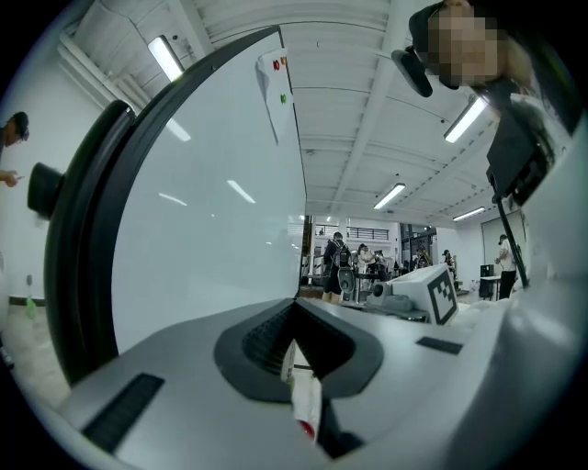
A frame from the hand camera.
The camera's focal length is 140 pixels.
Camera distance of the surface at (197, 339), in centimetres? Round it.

5 cm

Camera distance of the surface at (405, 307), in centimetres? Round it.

11 cm

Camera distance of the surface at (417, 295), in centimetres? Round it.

11 cm

